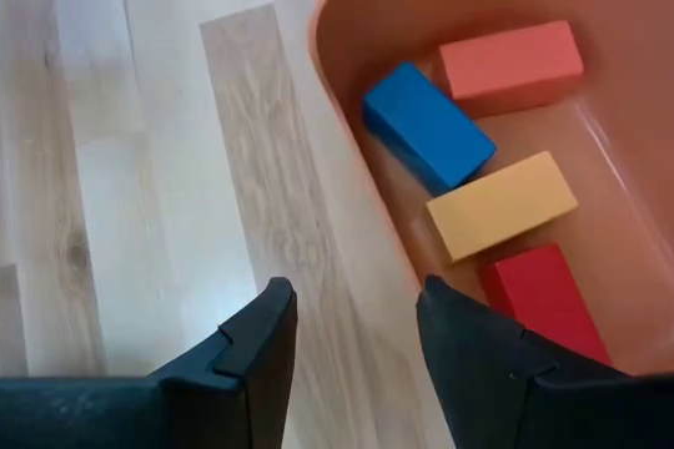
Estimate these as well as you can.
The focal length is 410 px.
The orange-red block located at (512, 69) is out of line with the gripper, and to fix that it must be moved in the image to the left.
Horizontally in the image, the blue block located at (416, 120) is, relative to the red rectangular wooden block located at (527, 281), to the left.
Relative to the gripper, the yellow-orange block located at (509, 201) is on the right.
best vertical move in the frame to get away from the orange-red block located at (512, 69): down
